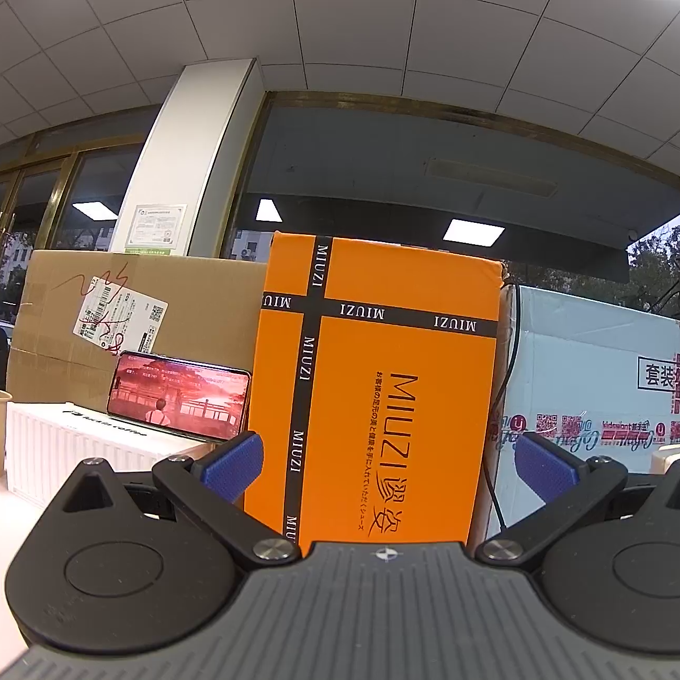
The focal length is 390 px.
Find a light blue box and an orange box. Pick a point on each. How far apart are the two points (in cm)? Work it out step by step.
Light blue box: at (591, 383), depth ≈ 37.9 cm
Orange box: at (373, 364), depth ≈ 33.3 cm
Difference across the image ≈ 23.2 cm
Depth difference = 37.9 - 33.3 = 4.6 cm
Distance = sqrt(difference across the image^2 + depth difference^2) = sqrt(23.2^2 + 4.6^2) = 23.7 cm
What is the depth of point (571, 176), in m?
2.684
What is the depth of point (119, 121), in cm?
219.8
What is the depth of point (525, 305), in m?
0.379
